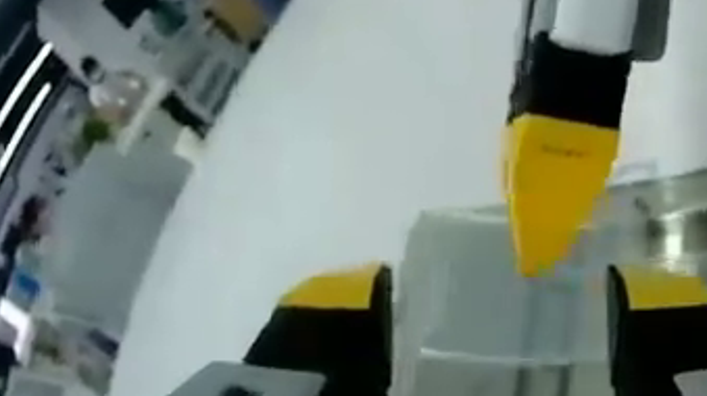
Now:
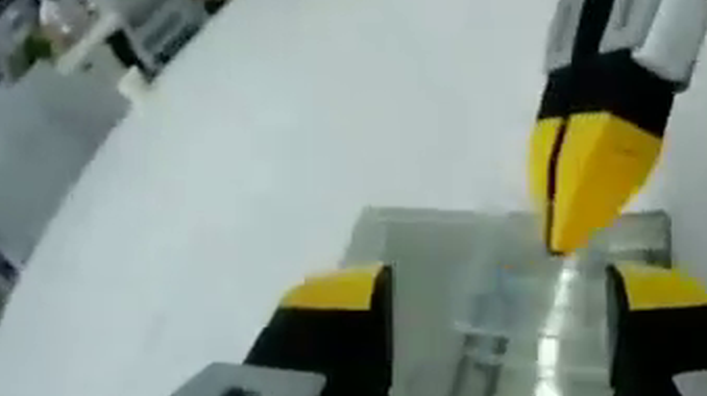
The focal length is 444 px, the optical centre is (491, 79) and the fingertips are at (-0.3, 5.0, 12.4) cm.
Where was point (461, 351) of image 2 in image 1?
[523, 349]
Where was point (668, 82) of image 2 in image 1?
[609, 56]
